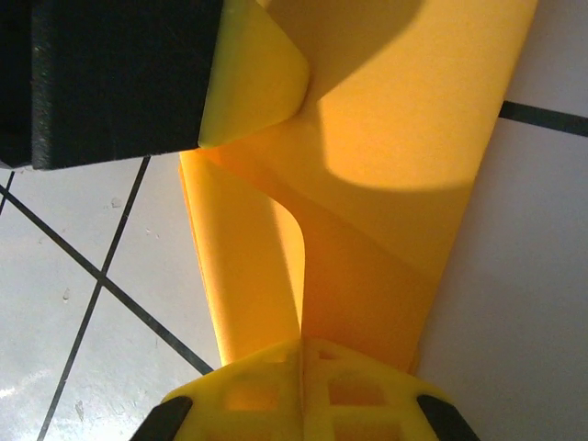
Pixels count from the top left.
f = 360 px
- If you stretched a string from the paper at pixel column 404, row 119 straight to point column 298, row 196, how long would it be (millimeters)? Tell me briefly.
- They're about 35 mm apart.
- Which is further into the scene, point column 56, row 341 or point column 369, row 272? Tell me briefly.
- I'd go with point column 56, row 341.
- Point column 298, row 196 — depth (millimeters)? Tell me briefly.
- Depth: 105 mm.
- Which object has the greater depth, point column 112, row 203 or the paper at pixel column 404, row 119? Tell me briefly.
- Point column 112, row 203 is the more distant one.
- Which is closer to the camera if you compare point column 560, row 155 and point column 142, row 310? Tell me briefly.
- Closer: point column 560, row 155
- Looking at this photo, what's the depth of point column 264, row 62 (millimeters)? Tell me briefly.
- Close to 85 mm.
